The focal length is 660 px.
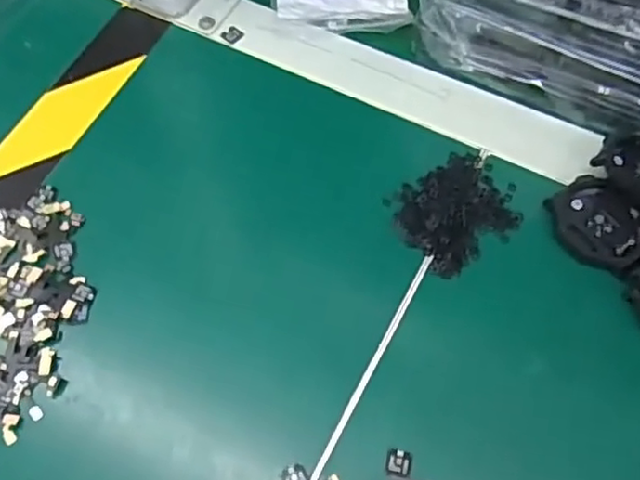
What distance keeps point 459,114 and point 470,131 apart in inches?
0.52

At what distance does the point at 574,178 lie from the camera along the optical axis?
14.39 inches

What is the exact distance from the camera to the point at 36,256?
348mm

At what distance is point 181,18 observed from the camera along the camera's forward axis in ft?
1.40

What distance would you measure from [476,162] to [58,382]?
248mm

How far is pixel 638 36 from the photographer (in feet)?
1.13

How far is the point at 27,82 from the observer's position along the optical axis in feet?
1.33

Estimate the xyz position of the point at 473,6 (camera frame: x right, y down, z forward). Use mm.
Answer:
(84, -128, 366)

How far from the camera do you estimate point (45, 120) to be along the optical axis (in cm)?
39.4

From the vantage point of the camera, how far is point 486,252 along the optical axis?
35.0 centimetres

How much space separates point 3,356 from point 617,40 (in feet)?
1.15

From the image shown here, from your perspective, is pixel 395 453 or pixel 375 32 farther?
pixel 375 32

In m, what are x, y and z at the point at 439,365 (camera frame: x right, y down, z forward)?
(0.059, 0.062, 0.330)

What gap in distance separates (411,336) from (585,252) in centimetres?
9.7

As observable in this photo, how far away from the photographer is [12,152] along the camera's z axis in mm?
382

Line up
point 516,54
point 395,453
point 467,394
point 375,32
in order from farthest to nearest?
point 375,32 > point 516,54 > point 467,394 > point 395,453

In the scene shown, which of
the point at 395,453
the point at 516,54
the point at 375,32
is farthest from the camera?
the point at 375,32

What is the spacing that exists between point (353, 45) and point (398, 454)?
0.24 m

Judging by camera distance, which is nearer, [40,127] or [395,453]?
[395,453]

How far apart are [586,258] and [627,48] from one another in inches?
4.45

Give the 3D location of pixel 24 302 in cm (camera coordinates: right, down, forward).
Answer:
(-15.1, 3.2, 33.3)

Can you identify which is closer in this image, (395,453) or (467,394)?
(395,453)

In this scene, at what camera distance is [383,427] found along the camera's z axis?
12.12 inches
